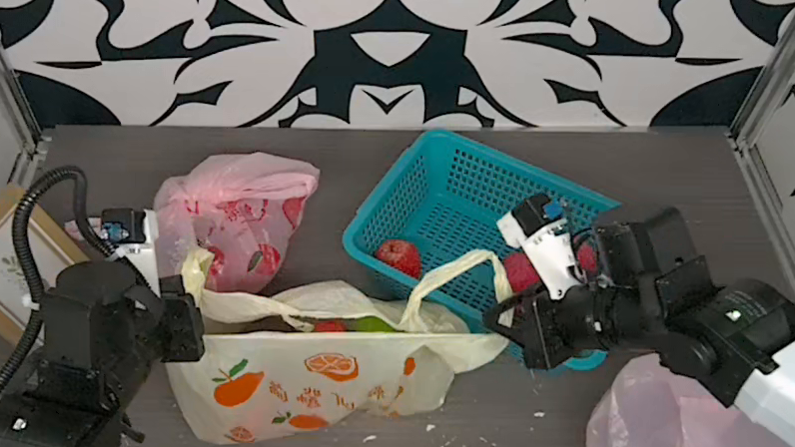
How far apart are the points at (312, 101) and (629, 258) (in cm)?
73.5
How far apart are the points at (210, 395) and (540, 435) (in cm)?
41.0
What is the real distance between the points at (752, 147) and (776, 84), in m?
0.138
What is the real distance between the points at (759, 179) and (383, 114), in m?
0.627
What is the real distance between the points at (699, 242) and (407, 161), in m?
0.457
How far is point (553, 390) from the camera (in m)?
0.950
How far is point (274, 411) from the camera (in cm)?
82.6
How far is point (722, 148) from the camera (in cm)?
123.4
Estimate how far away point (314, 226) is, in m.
1.058
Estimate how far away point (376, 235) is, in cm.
102.7
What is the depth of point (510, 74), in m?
1.196
